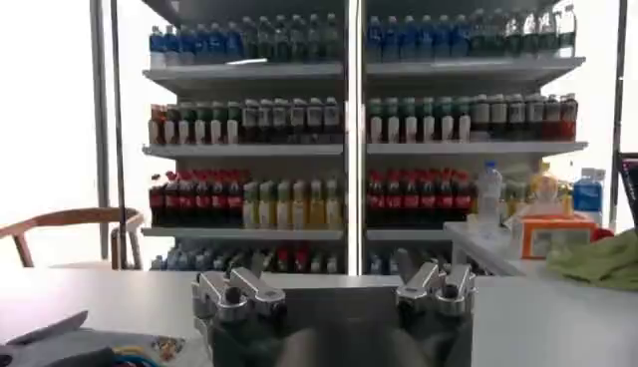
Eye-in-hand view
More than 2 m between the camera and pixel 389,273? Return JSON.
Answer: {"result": false}
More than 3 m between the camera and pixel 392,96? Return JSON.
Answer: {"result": false}
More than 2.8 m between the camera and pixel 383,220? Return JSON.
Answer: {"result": false}
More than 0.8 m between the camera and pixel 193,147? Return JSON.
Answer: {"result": true}
